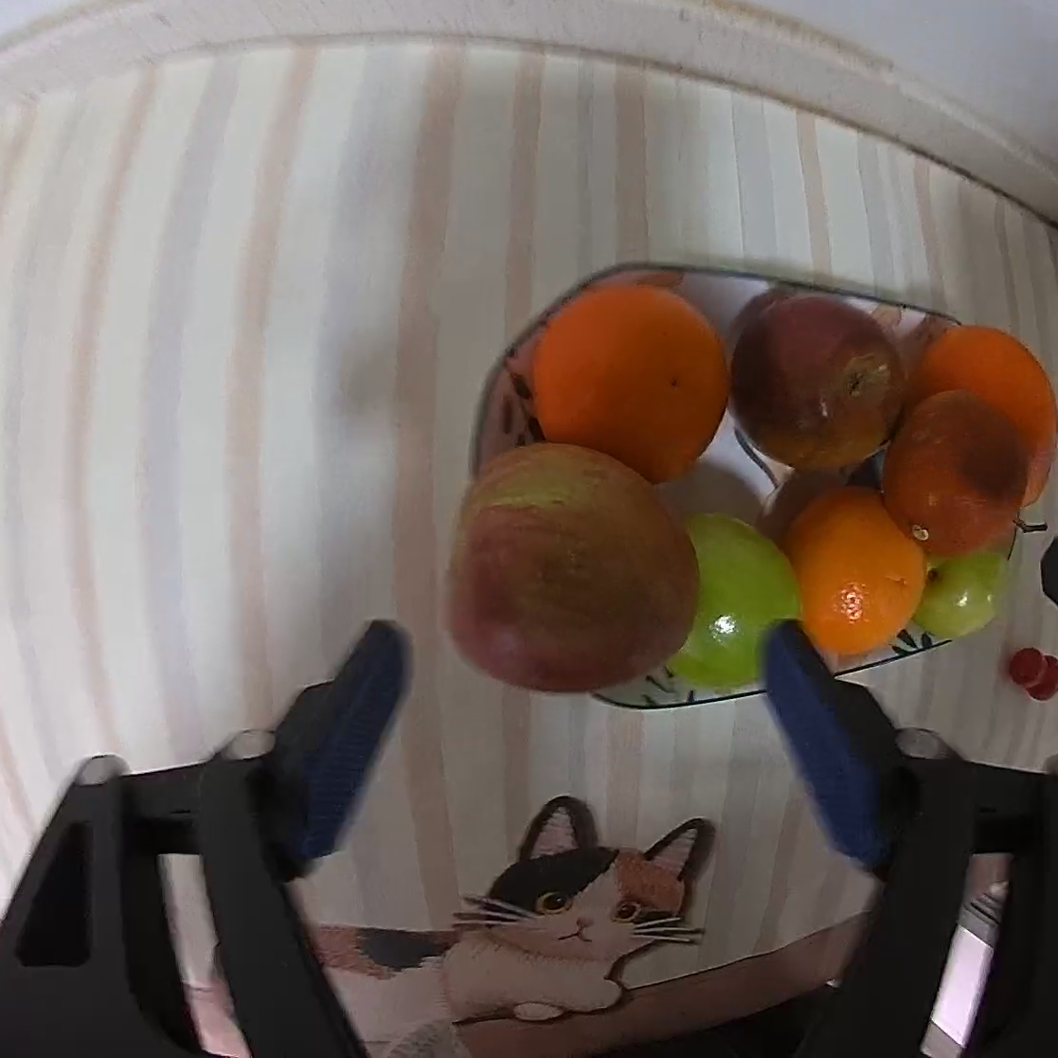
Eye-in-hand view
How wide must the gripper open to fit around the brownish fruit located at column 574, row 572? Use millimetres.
61mm.

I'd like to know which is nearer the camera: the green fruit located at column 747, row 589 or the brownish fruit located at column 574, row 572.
The brownish fruit.

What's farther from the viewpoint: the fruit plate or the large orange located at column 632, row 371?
The fruit plate.

